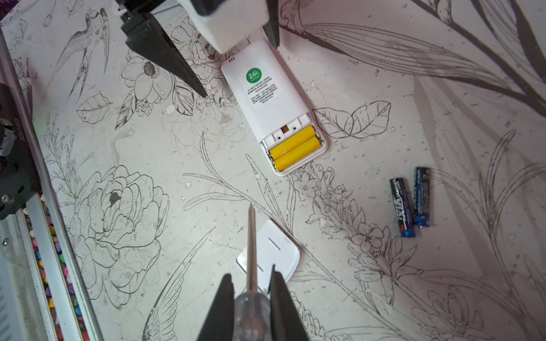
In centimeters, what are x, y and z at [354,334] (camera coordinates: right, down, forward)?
(6.0, 11.6, 18.9)

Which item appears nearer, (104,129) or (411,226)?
(411,226)

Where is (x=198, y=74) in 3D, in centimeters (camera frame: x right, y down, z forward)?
(-8.8, -10.5, 25.4)

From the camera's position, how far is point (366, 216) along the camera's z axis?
20.0 cm

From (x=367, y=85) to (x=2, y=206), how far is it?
0.449 m

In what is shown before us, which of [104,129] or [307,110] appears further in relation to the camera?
[104,129]

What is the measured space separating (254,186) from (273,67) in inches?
4.31

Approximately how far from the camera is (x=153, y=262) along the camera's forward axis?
22.6cm

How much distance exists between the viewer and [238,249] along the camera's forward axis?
21.4cm

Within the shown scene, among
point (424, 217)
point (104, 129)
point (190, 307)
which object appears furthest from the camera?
point (104, 129)

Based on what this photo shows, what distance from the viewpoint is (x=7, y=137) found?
27.1 centimetres

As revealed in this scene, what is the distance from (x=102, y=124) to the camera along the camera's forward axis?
26.8 centimetres

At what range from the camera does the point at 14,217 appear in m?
0.265

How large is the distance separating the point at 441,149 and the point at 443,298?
0.104m

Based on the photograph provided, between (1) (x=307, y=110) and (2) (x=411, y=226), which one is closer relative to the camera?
(2) (x=411, y=226)

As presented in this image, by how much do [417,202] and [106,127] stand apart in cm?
33.6

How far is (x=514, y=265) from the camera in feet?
0.589

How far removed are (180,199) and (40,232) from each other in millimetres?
196

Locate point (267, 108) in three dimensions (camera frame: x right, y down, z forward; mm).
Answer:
(-6, -55, 212)

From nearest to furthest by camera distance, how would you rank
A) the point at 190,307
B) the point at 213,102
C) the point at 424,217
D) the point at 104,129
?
the point at 424,217 < the point at 190,307 < the point at 213,102 < the point at 104,129

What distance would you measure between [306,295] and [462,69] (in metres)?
0.219

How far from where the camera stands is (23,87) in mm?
310

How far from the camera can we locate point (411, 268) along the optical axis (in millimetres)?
189
